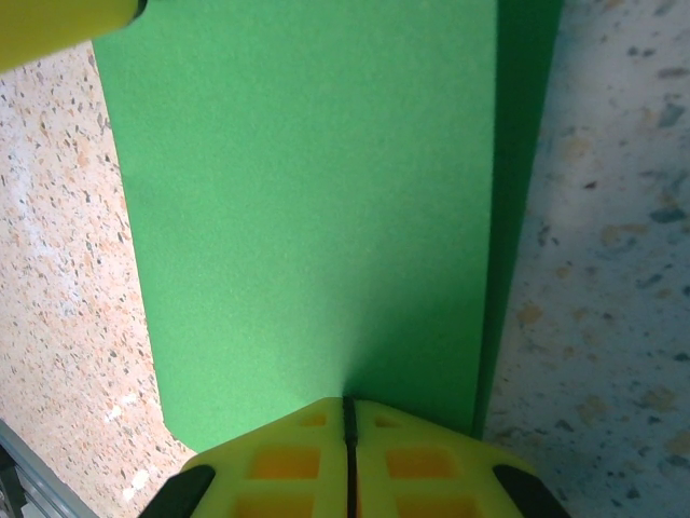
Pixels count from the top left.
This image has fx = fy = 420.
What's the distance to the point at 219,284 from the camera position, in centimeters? 10.4 centimeters
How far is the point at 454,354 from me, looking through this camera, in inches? 2.9 inches
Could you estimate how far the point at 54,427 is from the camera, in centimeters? 22.4 centimeters
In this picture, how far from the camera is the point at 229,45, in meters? 0.079 meters
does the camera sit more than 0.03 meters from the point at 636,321 yep
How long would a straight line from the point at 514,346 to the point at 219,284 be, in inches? 2.7 inches
